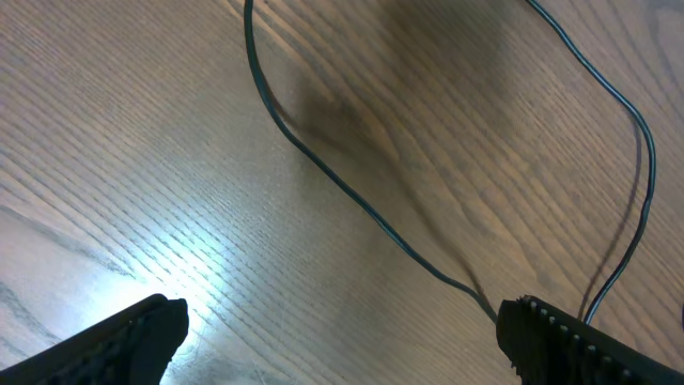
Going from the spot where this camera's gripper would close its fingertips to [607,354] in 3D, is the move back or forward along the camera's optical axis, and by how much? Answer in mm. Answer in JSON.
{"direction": "back", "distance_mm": 31}

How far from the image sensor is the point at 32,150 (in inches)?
8.70

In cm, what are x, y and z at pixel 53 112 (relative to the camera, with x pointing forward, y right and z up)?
(22.2, -18.8, 5.2)

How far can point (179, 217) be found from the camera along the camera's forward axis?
0.239m

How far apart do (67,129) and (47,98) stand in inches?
0.87

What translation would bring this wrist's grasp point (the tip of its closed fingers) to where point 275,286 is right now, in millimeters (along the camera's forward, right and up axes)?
(159, -50, -34)

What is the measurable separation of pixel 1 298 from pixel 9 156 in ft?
0.303

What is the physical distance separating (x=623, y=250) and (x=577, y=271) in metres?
0.050

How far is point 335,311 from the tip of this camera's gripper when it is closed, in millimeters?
178

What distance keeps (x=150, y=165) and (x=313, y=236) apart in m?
0.123

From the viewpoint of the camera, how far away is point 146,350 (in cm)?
8.3

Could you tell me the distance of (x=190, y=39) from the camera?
23.3cm

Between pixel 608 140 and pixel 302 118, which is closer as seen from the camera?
pixel 302 118

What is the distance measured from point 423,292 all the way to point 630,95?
248mm

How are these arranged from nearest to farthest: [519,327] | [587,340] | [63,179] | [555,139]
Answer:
[587,340], [519,327], [63,179], [555,139]

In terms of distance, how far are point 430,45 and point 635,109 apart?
19.6cm

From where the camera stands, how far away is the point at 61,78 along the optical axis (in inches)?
8.71

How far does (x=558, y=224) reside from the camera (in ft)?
0.964

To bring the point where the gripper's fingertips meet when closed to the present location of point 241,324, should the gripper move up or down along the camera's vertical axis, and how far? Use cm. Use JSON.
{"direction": "down", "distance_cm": 6.2}

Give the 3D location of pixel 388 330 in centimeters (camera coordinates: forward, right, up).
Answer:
(27.3, 3.4, -10.8)

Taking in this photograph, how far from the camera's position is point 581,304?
0.304 metres

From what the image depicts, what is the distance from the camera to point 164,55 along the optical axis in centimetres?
23.1

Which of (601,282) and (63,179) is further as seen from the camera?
(601,282)

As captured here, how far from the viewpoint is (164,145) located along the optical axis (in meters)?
0.235

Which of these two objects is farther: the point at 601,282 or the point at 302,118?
the point at 601,282

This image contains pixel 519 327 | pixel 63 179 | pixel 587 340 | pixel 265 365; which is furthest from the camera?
pixel 265 365

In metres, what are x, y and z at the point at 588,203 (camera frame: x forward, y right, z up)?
(0.298, 0.211, -0.009)
